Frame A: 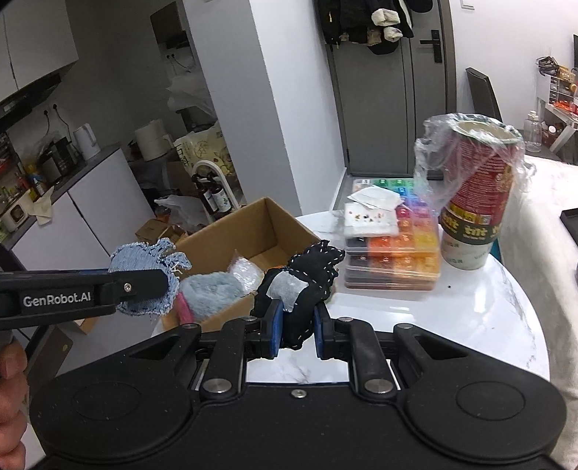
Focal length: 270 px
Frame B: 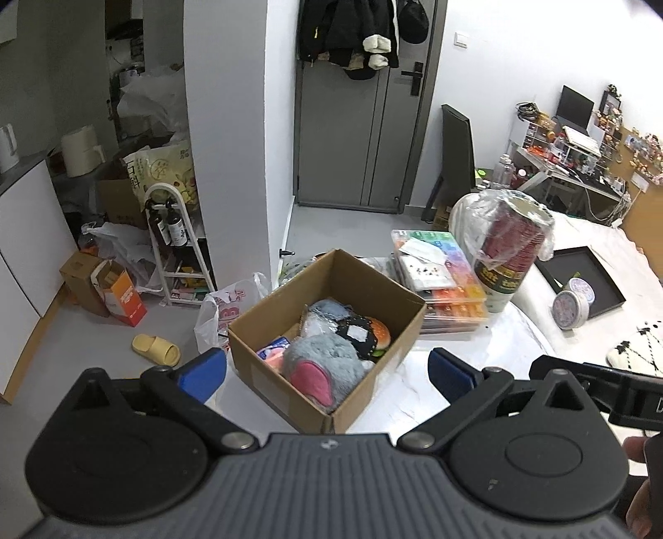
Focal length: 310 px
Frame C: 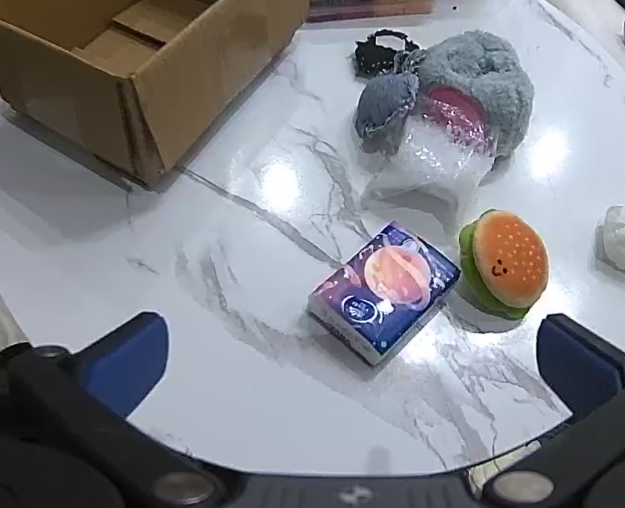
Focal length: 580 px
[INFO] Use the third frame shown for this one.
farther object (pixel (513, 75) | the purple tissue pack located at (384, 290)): pixel (513, 75)
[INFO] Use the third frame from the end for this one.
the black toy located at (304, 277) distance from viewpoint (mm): 154
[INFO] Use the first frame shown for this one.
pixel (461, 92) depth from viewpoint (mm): 1289
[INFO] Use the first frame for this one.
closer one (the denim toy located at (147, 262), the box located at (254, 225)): denim toy
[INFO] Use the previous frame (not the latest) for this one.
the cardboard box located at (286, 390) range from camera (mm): 298
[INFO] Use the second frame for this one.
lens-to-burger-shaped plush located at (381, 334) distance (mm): 414
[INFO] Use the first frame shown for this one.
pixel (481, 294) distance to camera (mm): 311
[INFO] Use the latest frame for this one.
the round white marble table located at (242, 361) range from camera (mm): 318
